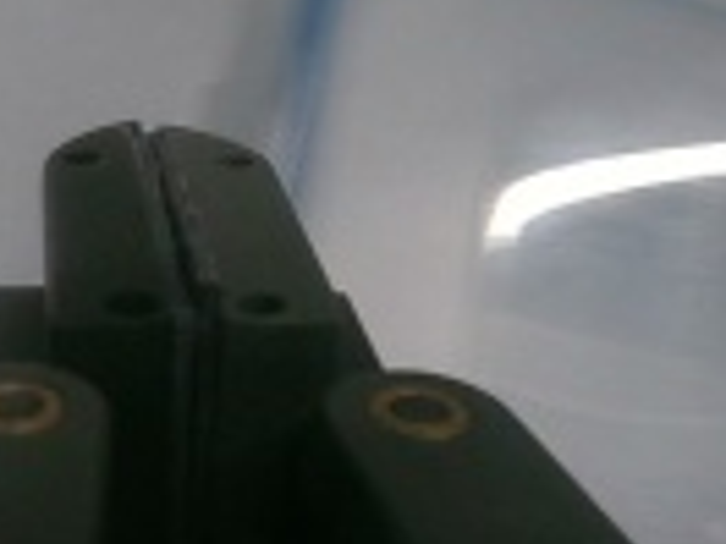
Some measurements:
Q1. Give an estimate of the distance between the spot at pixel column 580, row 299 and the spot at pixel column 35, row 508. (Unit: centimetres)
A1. 15.5cm

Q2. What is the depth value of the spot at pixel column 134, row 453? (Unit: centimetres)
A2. 8.6cm

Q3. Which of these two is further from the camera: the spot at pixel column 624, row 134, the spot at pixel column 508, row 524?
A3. The spot at pixel column 624, row 134

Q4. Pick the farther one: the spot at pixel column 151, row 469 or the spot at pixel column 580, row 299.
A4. The spot at pixel column 580, row 299

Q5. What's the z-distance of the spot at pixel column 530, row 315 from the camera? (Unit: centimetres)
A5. 21.0cm

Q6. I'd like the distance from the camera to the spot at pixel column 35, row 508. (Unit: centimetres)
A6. 6.8cm

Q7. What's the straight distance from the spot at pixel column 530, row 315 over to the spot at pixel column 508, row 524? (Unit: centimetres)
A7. 13.9cm

